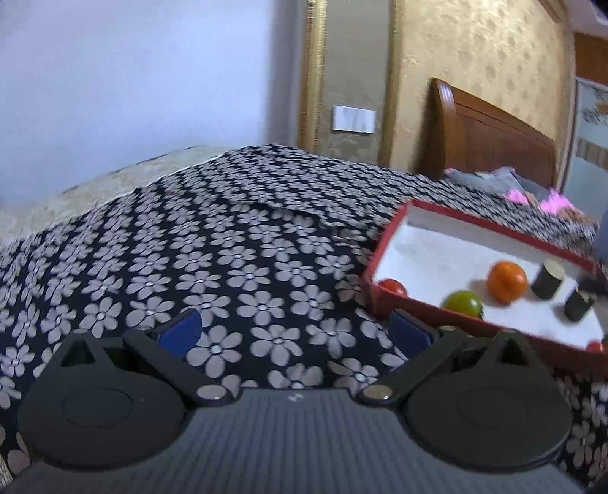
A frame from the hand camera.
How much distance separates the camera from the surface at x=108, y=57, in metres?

Looks like 0.591 m.

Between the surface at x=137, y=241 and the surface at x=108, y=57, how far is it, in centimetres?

Roughly 76.7 cm in a straight line.

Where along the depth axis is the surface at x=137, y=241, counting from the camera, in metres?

Roughly 0.278 m from the viewpoint.

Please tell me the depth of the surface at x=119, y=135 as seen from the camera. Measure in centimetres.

Estimated at 72.4 cm.

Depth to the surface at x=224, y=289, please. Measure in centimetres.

Estimated at 22.1 cm.

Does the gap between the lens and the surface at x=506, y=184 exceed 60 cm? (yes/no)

yes

